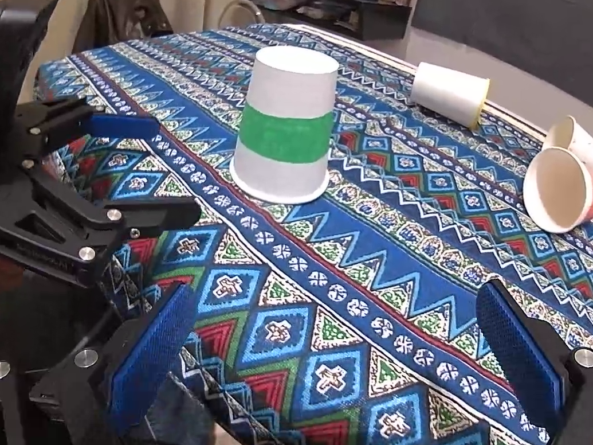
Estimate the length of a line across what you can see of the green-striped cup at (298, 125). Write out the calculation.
Real size ≈ 5.9 cm
Endpoints: (240, 120), (331, 129)
Apparent size = √((331 - 240)² + (129 - 120)²) = 91 px
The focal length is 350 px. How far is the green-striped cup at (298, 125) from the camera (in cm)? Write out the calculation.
Distance from the camera = focal length × real size / apparent size = 350 × 5.9 / 91 = 22.7 cm
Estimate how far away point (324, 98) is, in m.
0.209
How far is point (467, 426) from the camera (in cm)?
12.9
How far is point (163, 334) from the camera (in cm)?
8.2
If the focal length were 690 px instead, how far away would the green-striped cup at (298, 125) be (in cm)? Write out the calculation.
Distance from the camera = focal length × real size / apparent size = 690 × 5.9 / 91 = 44.7 cm
